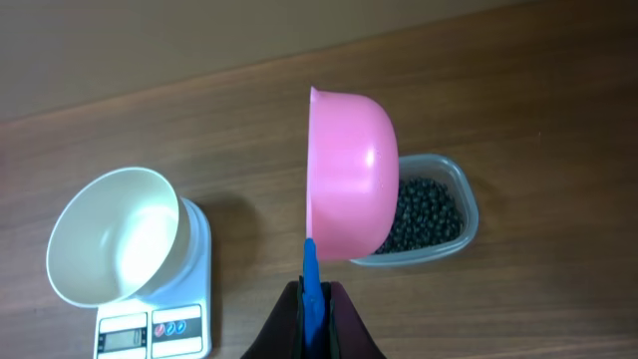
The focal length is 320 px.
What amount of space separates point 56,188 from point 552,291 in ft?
2.46

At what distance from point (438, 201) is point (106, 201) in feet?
1.40

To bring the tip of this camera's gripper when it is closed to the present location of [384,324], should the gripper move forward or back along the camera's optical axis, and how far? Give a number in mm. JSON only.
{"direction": "forward", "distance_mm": 283}

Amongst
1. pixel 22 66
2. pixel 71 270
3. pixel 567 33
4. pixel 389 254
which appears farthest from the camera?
pixel 22 66

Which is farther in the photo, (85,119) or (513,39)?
(85,119)

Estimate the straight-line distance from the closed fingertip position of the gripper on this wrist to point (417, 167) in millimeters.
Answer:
322

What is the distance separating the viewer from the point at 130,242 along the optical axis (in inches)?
17.27

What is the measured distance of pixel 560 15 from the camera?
52.8 cm

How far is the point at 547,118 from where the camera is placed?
454 mm

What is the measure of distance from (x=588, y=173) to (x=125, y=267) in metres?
0.62

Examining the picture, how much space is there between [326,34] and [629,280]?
0.53 meters

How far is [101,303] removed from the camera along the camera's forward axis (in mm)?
341

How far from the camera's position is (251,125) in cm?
54.0

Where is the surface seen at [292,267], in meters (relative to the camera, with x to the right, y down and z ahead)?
(-0.030, 0.117, 0.425)

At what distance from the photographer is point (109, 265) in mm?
425

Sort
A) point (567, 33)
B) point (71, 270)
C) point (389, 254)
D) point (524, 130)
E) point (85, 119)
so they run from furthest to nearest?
1. point (85, 119)
2. point (567, 33)
3. point (524, 130)
4. point (71, 270)
5. point (389, 254)

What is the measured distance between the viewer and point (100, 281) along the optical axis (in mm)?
402

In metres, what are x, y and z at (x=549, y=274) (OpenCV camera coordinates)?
(0.271, 0.111, 0.370)

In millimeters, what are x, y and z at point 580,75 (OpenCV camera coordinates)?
(393, -154, 474)

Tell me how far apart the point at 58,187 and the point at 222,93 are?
32.7 centimetres

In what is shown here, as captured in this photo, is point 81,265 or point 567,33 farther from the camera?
point 567,33

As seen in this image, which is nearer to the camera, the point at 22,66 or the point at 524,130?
the point at 524,130

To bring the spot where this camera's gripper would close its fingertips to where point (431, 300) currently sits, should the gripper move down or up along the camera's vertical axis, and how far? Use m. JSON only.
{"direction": "down", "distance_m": 0.109}

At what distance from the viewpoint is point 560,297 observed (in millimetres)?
358

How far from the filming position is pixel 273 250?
0.44 metres

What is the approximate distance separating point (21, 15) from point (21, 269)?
38.2 cm

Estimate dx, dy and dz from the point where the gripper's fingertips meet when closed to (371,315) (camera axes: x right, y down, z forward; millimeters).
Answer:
(67, 128, 290)
